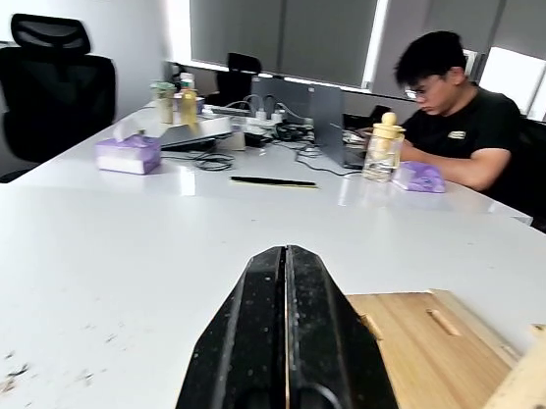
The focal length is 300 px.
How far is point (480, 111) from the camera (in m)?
1.032
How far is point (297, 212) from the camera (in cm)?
58.3
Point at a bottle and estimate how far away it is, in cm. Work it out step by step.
Location: (381, 164)
Edge pixels: (369, 143), (400, 150)
Size in pixels = sqrt((400 - 369)^2 + (150 - 143)^2) = 32 px
Real size: about 8.7 cm
Depth = focal length * real size / size in pixels = 300 * 8.7 / 32 = 81.6 cm
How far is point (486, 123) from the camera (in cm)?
100.4
